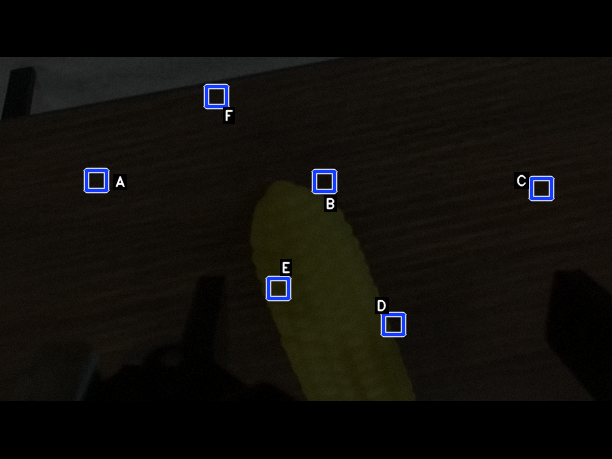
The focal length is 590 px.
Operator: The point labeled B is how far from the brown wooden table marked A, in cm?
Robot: roughly 7.7 centimetres
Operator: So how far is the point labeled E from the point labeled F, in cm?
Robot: roughly 6.6 centimetres
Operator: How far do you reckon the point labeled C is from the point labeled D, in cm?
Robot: roughly 7.3 centimetres
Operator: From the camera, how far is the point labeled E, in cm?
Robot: roughly 19.1 centimetres
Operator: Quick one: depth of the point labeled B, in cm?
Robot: roughly 20.6 centimetres
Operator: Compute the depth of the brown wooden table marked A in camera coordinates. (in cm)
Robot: roughly 19.7 centimetres
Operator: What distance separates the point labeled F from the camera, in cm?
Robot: roughly 19.6 centimetres
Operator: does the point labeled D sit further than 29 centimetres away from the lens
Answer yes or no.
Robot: no
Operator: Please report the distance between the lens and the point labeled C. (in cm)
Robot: roughly 21.6 centimetres
